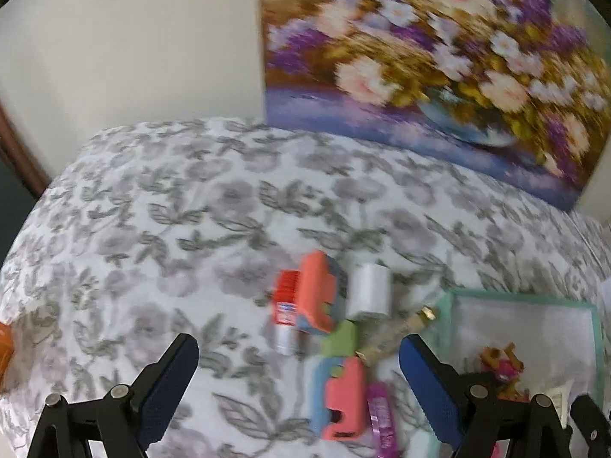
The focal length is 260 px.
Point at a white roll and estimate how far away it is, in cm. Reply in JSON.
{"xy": [369, 288], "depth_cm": 20.7}
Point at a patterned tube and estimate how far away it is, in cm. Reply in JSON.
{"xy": [392, 333], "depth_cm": 20.9}
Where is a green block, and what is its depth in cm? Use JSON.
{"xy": [341, 340], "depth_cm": 21.5}
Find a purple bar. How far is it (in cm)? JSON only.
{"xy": [381, 423], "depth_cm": 18.0}
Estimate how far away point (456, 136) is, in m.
0.303
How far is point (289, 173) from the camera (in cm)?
33.1
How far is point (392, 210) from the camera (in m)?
0.294
